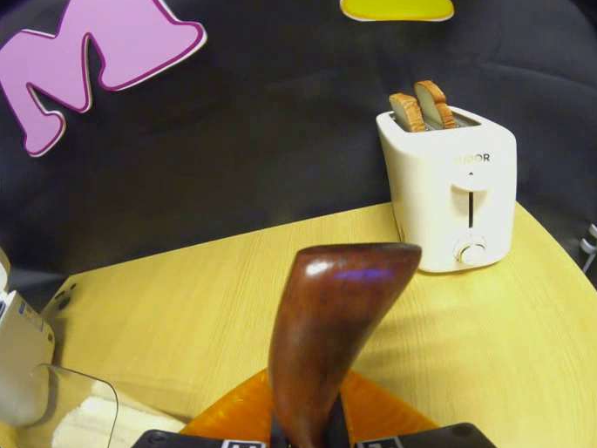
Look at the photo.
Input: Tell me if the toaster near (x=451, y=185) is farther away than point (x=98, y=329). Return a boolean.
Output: False
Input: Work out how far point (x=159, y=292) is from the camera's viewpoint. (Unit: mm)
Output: 422
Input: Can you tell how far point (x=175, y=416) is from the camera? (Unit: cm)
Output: 20.6
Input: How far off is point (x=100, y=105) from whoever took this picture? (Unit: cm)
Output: 27.8
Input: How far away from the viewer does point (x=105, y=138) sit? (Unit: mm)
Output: 319
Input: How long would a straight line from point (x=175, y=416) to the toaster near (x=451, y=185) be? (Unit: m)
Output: 0.368
